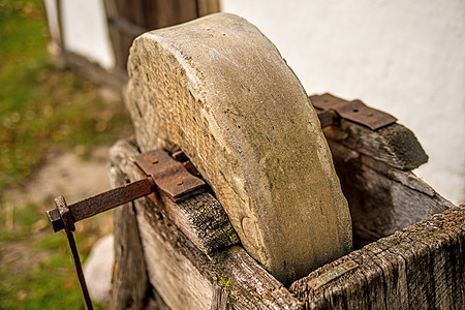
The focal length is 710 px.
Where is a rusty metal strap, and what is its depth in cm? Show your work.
Location: (353, 111)
Edges: (310, 97), (395, 122)
Span in pixels = √((395 − 310)² + (122 − 97)²) = 89 px
Physical span ≈ 15.1 cm
Distance = focal length × physical span ÷ span in pixels = 710 × 15.1 ÷ 89 = 120.5 cm
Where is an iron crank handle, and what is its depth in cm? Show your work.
Location: (102, 203)
Edges: (50, 221), (154, 183)
Span in pixels = √((154 − 50)² + (221 − 183)²) = 111 px
Physical span ≈ 16.6 cm
Distance = focal length × physical span ÷ span in pixels = 710 × 16.6 ÷ 111 = 106.2 cm
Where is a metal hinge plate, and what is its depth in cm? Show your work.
Location: (169, 175)
Edges: (137, 155), (196, 193)
Span in pixels = √((196 − 137)² + (193 − 155)²) = 70 px
Physical span ≈ 10.5 cm
Distance = focal length × physical span ÷ span in pixels = 710 × 10.5 ÷ 70 = 106.5 cm
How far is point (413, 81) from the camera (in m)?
1.589
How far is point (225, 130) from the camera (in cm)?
95.6
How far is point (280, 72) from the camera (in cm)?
101.9
